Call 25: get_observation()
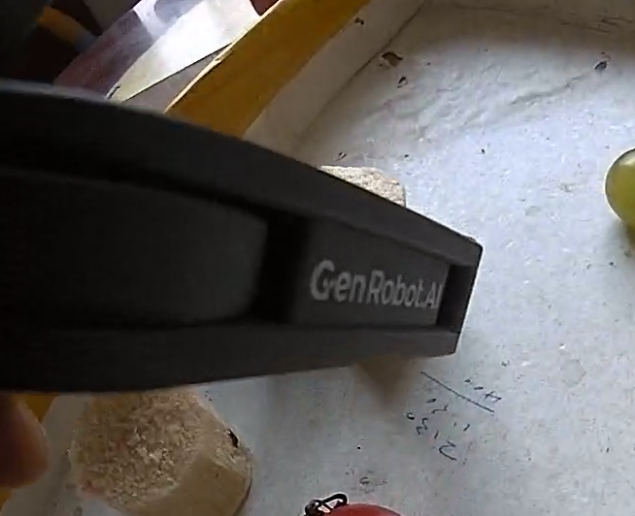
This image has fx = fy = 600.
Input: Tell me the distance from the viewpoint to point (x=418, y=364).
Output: 15.4 centimetres
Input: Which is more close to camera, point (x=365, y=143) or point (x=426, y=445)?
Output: point (x=426, y=445)
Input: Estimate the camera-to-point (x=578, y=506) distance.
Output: 11.6 centimetres
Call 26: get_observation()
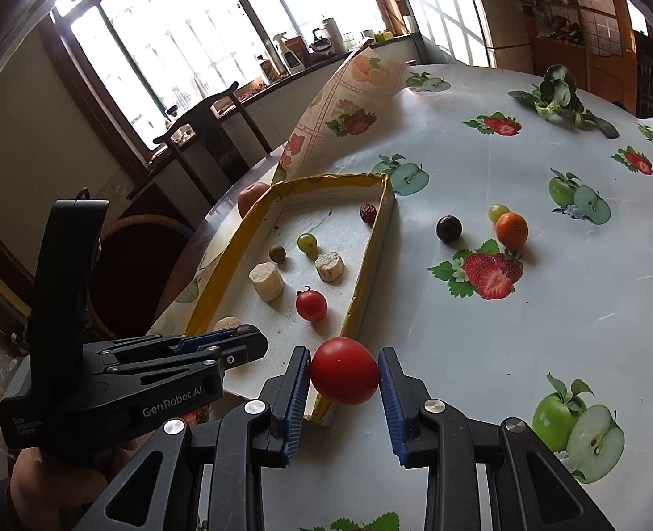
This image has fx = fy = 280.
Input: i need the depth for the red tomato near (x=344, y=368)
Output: 10.9 centimetres
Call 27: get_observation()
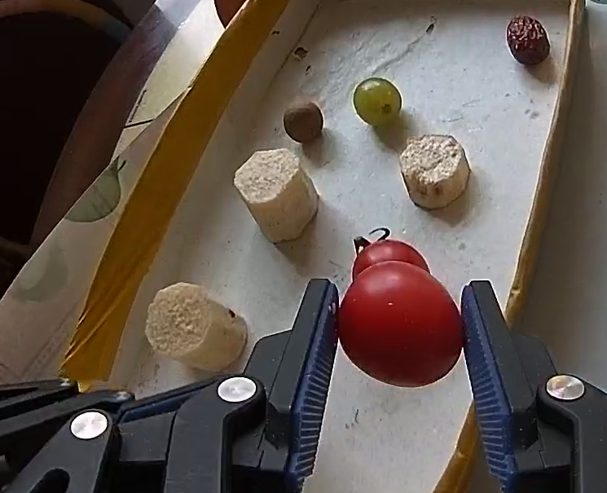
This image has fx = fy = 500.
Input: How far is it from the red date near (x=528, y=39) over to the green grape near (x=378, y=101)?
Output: 8.0 centimetres
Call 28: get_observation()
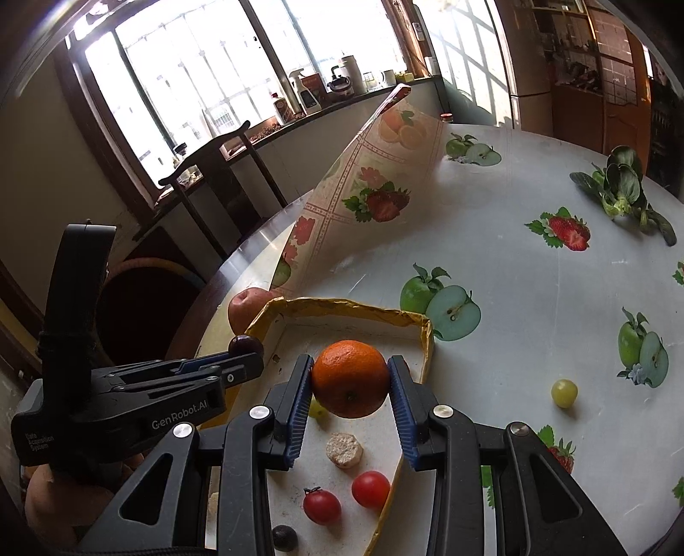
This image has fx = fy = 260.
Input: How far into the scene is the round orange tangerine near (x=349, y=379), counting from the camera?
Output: 10.2 centimetres
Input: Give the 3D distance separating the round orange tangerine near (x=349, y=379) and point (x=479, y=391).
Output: 16.1 centimetres
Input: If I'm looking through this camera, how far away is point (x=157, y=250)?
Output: 98.3 centimetres
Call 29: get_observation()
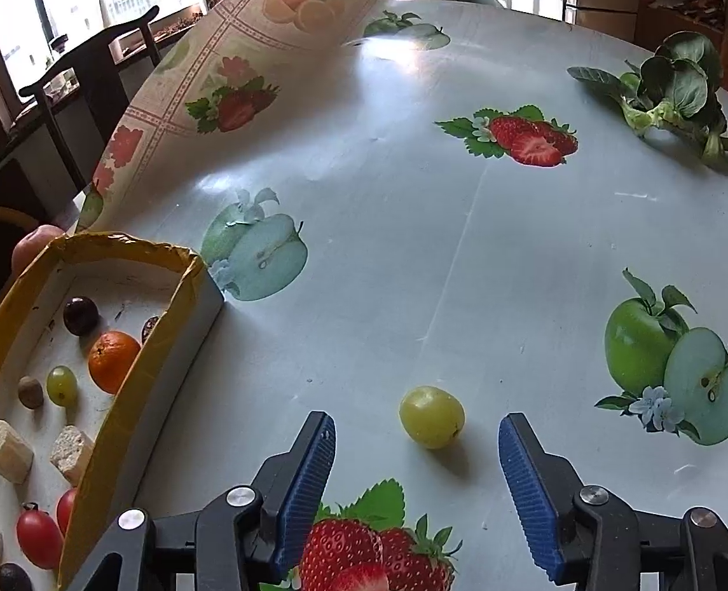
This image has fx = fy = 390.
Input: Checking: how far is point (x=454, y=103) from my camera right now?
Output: 25.8 centimetres
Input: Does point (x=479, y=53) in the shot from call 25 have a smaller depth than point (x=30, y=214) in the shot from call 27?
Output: yes
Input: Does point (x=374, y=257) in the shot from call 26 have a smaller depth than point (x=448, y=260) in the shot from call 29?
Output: no
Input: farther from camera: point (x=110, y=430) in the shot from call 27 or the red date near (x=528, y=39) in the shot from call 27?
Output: the red date near (x=528, y=39) in the shot from call 27
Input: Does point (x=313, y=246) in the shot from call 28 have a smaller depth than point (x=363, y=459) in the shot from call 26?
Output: no
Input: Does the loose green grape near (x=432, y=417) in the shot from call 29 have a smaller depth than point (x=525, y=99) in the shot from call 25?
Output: yes
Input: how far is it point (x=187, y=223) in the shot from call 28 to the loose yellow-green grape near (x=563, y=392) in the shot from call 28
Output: 130.1 centimetres
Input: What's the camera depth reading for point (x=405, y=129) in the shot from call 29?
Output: 25.4 centimetres
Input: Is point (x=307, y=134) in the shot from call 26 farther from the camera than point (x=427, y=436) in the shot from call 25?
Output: yes
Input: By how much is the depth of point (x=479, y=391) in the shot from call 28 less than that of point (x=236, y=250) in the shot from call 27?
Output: 6.1 centimetres
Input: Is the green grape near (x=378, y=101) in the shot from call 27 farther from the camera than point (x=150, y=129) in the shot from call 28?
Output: no
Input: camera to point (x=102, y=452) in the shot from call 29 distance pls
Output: 13.3 centimetres
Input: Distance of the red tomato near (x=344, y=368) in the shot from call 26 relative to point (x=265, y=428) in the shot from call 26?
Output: 4.6 centimetres
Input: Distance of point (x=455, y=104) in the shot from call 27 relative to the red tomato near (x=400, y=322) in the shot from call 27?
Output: 15.9 centimetres
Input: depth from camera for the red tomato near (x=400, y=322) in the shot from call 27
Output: 11.4 centimetres
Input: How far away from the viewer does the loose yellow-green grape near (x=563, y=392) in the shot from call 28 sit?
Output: 15.4 centimetres
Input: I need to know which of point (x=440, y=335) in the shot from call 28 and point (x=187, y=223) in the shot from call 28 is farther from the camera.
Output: point (x=187, y=223) in the shot from call 28
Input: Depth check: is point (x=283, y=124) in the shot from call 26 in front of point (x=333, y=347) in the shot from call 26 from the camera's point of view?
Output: no
